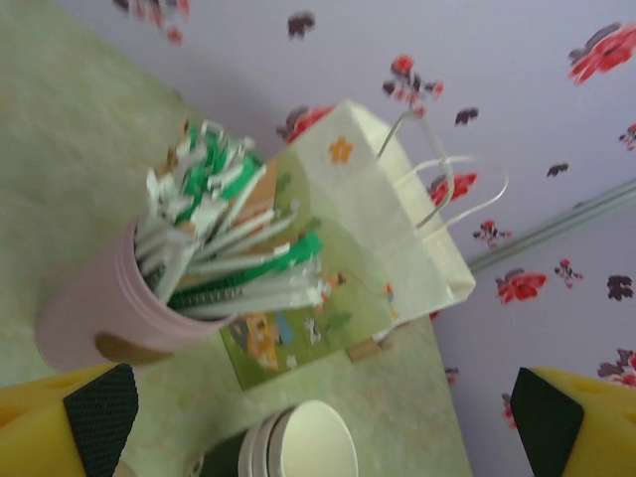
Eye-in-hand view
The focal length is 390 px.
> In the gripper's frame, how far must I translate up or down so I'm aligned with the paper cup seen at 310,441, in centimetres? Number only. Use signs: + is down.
24.6
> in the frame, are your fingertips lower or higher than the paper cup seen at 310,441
higher
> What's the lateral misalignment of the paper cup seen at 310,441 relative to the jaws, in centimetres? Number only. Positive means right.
-1.0
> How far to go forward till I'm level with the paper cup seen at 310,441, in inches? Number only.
5.5
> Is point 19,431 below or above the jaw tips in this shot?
below
